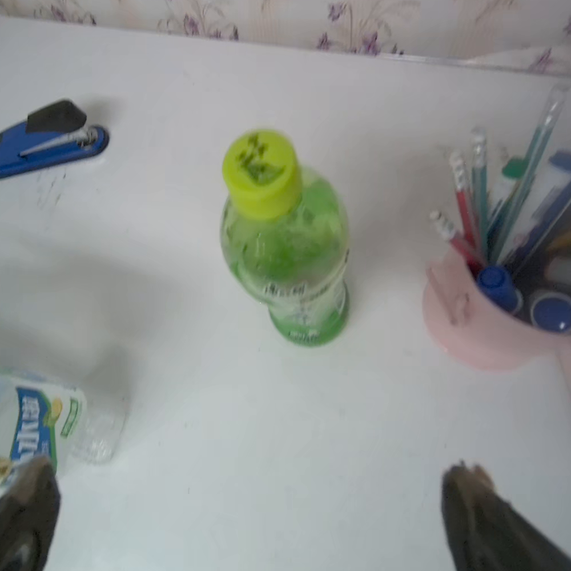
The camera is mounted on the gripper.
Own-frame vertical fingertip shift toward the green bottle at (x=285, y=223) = up
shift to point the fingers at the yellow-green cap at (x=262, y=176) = right 0.01 m, then up 0.04 m
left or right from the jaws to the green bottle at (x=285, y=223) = right
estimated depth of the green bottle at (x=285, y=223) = 0.19 m
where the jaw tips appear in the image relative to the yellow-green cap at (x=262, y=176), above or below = below
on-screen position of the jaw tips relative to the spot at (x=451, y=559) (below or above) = above
